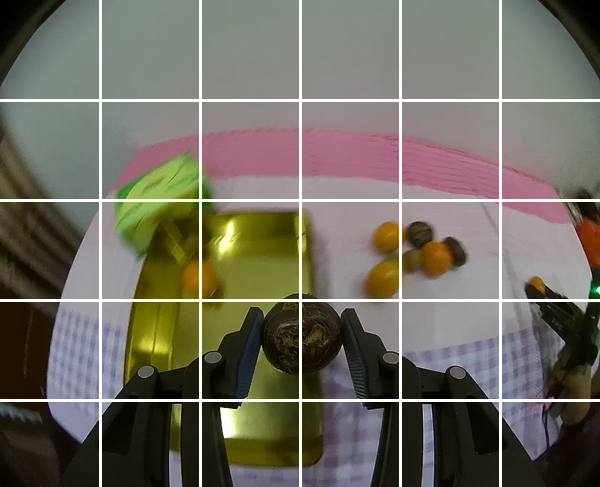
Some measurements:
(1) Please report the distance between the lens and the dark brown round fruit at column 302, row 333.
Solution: It's roughly 3.9 in from the lens.
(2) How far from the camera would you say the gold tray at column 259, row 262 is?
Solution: The camera is 10.1 in from the gold tray at column 259, row 262.
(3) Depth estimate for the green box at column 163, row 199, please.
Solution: Looks like 9.2 in.
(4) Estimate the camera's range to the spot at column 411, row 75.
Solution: The camera is 11.2 in from the spot at column 411, row 75.
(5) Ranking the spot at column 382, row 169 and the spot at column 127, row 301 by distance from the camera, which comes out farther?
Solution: Looks like the spot at column 382, row 169.
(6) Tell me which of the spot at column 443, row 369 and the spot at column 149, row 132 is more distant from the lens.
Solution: Probably the spot at column 149, row 132.
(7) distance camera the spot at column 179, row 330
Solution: Approximately 8.5 in.
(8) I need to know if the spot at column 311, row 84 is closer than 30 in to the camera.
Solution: yes
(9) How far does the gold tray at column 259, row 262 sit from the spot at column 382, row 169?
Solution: Best guess: 9.9 in.
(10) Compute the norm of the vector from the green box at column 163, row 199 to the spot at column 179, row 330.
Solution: Straight line: 6.0 in.
